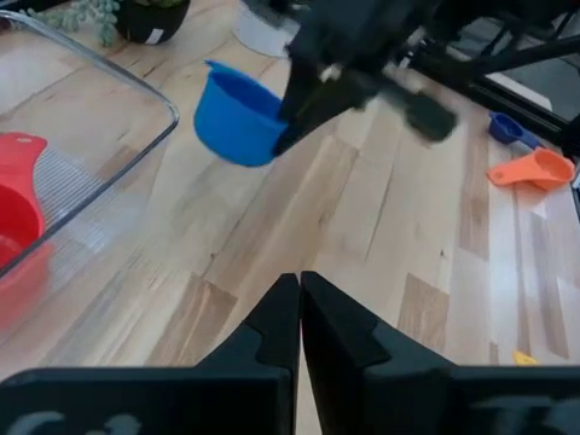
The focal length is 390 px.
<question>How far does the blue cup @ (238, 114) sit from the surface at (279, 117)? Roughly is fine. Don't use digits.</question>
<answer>Three centimetres</answer>
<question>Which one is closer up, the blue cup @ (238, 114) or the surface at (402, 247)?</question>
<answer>The blue cup @ (238, 114)</answer>
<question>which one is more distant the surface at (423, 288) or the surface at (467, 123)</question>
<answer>The surface at (467, 123)</answer>
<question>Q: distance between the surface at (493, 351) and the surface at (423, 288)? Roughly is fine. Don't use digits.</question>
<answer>Eight centimetres</answer>
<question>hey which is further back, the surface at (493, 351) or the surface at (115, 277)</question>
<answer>The surface at (493, 351)</answer>
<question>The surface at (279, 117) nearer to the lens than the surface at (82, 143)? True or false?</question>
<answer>True</answer>
